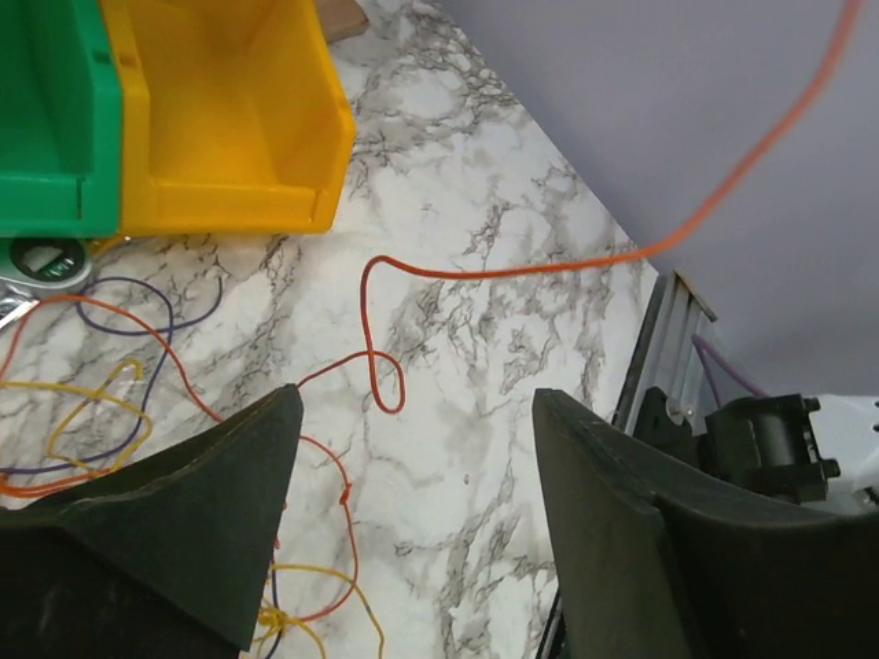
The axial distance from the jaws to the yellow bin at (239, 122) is 0.251 m.
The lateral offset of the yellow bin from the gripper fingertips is 0.127 m to the left.
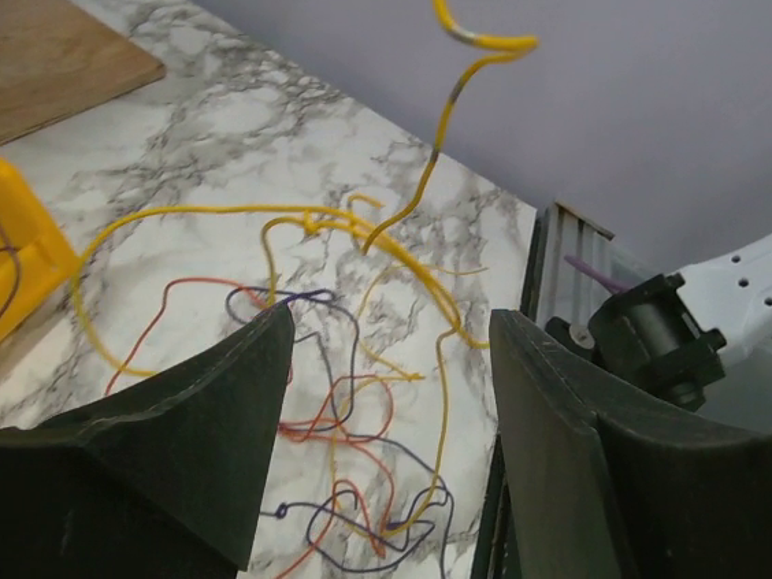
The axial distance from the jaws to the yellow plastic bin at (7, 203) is 0.118 m.
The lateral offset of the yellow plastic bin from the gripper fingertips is 0.208 m to the left.
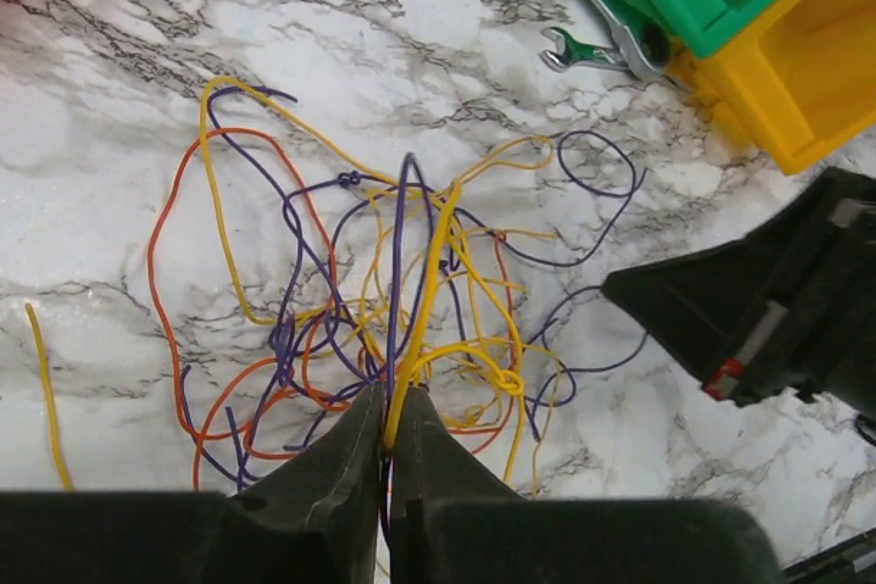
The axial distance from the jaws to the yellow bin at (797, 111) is 0.273 m.
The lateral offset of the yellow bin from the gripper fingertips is 0.261 m to the right.
